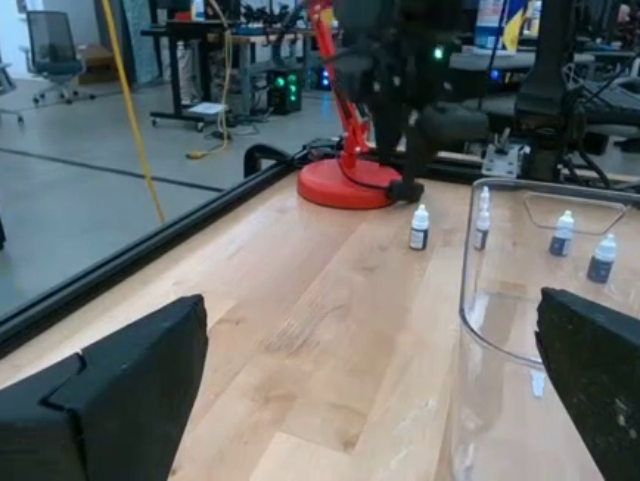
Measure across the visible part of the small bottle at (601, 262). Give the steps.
Physical size ~ 4.7 cm
Edge pixels: (595, 280), (612, 235)
Apparent size = sqrt((612 - 595)**2 + (280 - 235)**2) = 48 px
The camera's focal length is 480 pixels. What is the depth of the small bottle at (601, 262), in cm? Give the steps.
Depth = focal length * physical size / apparent size = 480 * 4.7 / 48 = 47.0 cm
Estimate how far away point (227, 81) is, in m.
4.08
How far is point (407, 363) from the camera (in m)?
0.35
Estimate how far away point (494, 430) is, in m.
0.30
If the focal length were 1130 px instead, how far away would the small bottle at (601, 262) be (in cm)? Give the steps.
Depth = focal length * physical size / apparent size = 1130 * 4.7 / 48 = 110.6 cm
